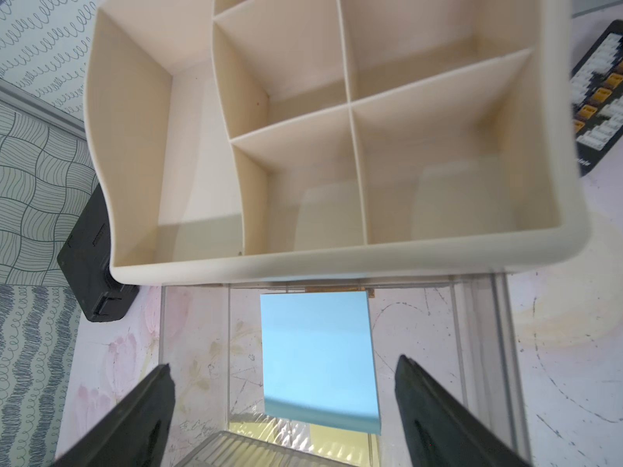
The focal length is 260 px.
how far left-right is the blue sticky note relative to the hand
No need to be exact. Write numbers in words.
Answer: Right two centimetres
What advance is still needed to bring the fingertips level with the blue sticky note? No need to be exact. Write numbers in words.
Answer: Six centimetres
